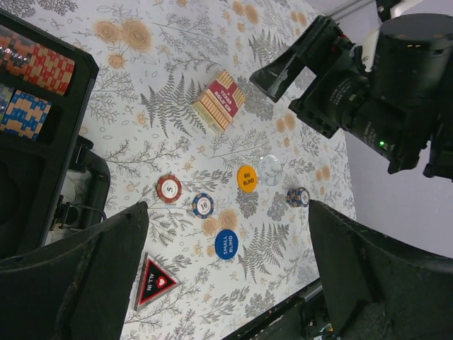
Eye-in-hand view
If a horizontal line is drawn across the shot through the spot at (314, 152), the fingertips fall below it.
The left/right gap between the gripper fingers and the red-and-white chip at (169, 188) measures 8.5 centimetres left.
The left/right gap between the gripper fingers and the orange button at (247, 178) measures 3.3 centimetres right.
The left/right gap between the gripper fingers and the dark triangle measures 9.4 centimetres left.
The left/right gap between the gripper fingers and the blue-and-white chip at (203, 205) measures 4.0 centimetres left.
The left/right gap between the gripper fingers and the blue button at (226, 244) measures 0.4 centimetres left.
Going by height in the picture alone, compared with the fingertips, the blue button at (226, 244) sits lower.
